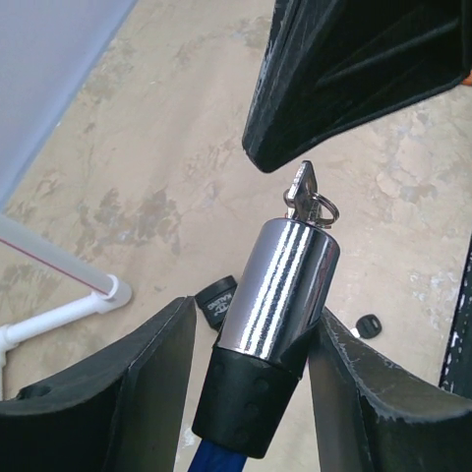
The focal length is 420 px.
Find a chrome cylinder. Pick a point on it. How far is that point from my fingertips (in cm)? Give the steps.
Where the fingertips would meet: at (250, 309), depth ≈ 14.8 cm
Chrome cylinder: at (276, 307), depth ≈ 10.6 cm
Forward = object depth − fingertip depth = 10.6 − 14.8 = -4.2 cm
Right of the fingertips ≈ 0.9 cm
Down from the fingertips ≈ -0.7 cm
Distance = √(forward² + right² + down²) = √((-4.2)² + 0.9² + (-0.7)²) = 4.4 cm
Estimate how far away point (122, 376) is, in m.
0.081
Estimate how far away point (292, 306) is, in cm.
10.7
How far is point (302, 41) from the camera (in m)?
0.126
